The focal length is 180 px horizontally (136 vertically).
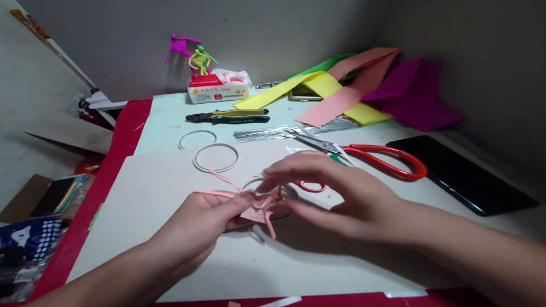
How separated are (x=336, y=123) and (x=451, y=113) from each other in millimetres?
189

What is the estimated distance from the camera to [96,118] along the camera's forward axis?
3.928ft

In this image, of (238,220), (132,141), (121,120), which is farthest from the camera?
(121,120)

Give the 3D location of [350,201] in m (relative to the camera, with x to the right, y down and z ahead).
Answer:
(0.056, 0.047, 0.154)

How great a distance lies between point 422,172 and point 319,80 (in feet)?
1.19

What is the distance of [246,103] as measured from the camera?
18.88 inches

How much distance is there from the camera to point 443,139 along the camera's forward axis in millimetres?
386

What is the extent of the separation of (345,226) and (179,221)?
13.9cm

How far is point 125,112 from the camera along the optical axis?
463 mm

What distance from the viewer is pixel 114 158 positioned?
320 mm

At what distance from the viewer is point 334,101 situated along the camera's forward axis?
0.47m

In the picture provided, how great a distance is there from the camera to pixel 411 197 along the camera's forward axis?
296mm

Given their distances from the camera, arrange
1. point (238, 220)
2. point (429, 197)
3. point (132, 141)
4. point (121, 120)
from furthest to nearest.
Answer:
1. point (121, 120)
2. point (132, 141)
3. point (429, 197)
4. point (238, 220)

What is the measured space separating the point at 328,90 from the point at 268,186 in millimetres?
434

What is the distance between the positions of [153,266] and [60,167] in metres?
1.56

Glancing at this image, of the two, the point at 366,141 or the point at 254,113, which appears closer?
the point at 366,141

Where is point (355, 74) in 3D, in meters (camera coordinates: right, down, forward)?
(0.206, -0.277, 0.545)

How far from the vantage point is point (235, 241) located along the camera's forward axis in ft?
0.74

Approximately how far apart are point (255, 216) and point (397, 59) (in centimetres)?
55.9

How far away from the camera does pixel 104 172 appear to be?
0.29 meters

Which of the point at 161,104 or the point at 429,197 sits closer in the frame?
the point at 429,197

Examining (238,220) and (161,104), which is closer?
(238,220)

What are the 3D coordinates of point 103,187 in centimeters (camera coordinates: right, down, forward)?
(-30.1, 8.2, 26.3)
